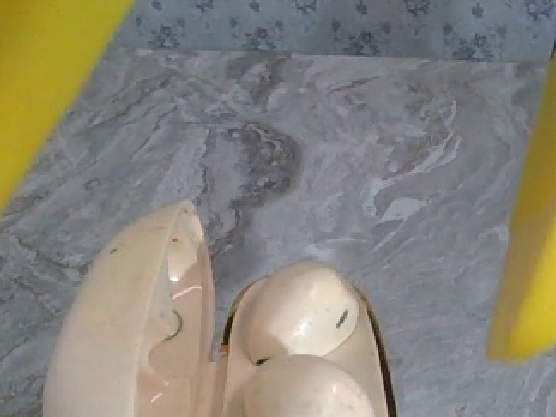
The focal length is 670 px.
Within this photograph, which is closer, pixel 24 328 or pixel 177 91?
pixel 24 328

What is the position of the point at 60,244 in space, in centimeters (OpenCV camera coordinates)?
(-14.7, 2.5, 45.7)

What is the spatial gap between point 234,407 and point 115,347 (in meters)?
0.016

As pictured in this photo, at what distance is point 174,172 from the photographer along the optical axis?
0.515 metres

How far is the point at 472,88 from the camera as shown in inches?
22.78

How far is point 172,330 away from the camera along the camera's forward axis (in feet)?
0.243

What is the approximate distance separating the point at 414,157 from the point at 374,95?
9.9cm

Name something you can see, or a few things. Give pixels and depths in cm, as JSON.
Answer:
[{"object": "marble table", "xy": [459, 189], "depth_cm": 46.9}]

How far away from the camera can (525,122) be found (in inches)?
20.88

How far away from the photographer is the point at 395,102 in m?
0.571

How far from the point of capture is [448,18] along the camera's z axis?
2.166 feet

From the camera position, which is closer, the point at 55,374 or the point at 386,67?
the point at 55,374

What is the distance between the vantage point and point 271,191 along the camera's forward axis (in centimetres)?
48.4

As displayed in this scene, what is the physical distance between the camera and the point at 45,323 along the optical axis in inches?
15.66

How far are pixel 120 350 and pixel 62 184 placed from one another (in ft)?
1.554

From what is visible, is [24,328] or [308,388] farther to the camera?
[24,328]

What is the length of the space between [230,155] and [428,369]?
0.247 meters

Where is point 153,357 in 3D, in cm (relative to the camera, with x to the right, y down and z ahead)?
(-1.3, 1.6, 6.9)
